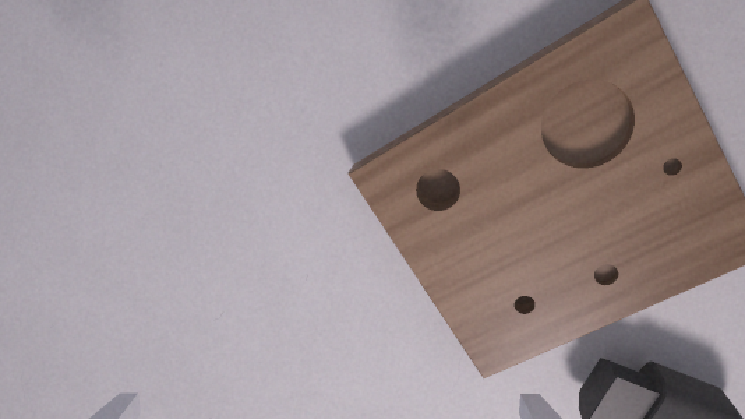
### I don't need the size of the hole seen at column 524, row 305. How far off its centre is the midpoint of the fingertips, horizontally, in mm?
50 millimetres

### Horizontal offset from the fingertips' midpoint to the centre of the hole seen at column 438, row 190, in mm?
38 millimetres

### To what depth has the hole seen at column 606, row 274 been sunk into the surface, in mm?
3 millimetres

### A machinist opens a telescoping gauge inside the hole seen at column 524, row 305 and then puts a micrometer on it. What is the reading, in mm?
6 millimetres

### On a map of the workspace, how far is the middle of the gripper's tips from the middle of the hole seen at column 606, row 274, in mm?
73 millimetres

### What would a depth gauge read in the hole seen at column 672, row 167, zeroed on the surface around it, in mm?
3 millimetres

